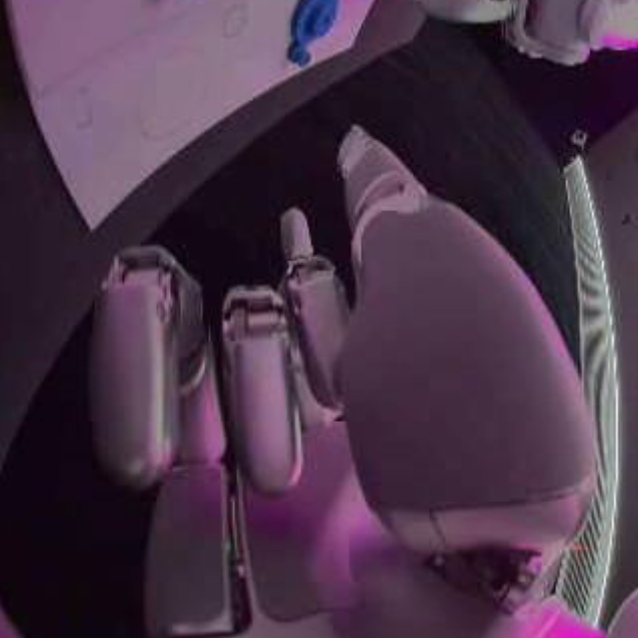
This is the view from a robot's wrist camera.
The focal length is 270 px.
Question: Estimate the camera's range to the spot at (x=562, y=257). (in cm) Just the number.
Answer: 127.5

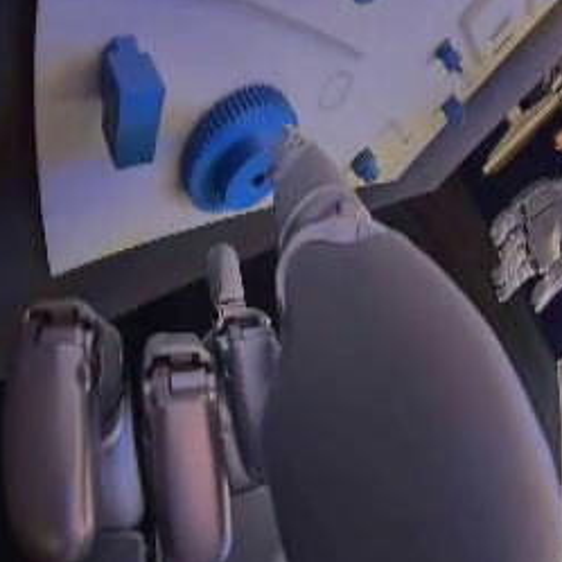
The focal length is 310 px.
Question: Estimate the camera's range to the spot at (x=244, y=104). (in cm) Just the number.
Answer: 12.0

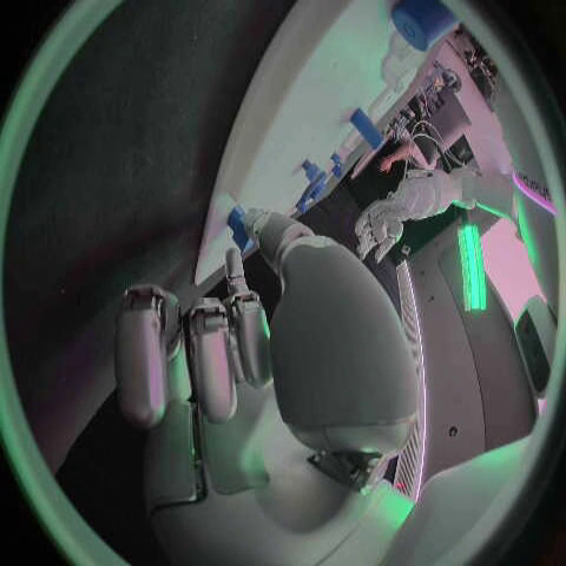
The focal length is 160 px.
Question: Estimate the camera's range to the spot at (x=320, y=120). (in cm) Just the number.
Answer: 8.6

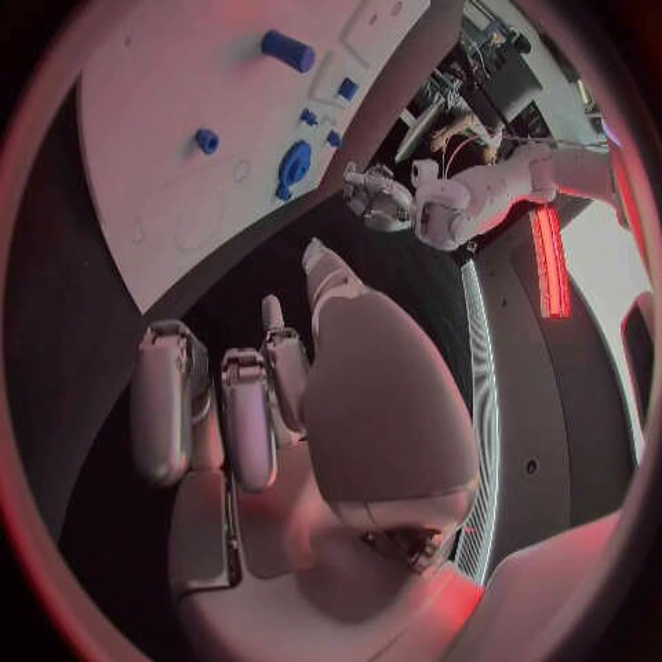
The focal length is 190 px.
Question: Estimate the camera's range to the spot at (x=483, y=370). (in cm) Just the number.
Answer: 125.7

